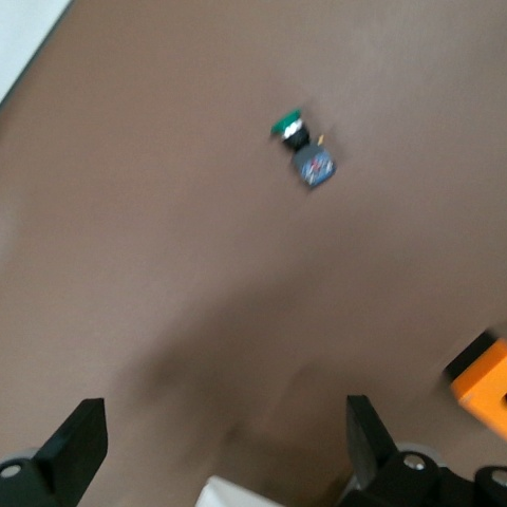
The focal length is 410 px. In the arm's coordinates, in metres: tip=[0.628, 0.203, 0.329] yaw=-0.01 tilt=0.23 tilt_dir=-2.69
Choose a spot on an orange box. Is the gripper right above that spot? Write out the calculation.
Orange box: at (506, 391)
Going straight down, the gripper lands at: (298, 245)
Error right in the image ≈ 0.221 m
Error up in the image ≈ -0.138 m
Image right, in the arm's axes = (cos(yaw), sin(yaw)) = (cos(-0.01), sin(-0.01)) = (1.000, -0.010)
Image up, in the arm's axes = (-sin(yaw), cos(yaw)) = (0.010, 1.000)
Move = error right · image right + error up · image up = 0.221 · (1.000, -0.010) + (-0.138) · (0.010, 1.000) = (0.220, -0.140) m
Goal = tip + move = (0.628, 0.203) + (0.220, -0.140) = (0.848, 0.063) m
Distance to move = √(0.220² + (-0.140)²) = 0.261 m
Lined up (within 0.02 m)? 0.261 ≥ 0.02, so no
